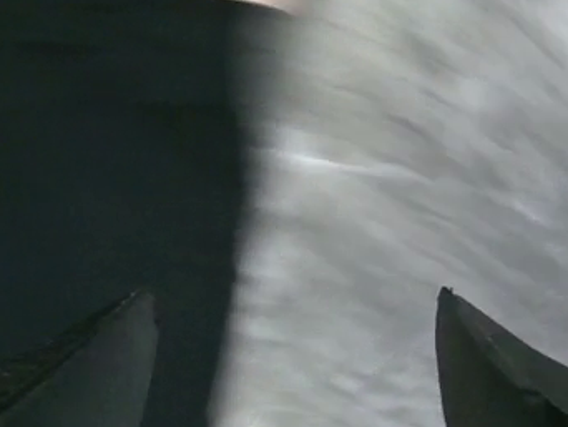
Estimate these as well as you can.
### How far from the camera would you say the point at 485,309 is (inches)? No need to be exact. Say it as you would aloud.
Eight inches.

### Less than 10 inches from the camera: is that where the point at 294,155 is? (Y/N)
Y.

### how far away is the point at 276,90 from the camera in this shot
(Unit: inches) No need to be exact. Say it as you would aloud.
Eight inches.

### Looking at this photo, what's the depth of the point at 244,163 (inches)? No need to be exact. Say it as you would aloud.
Eight inches.

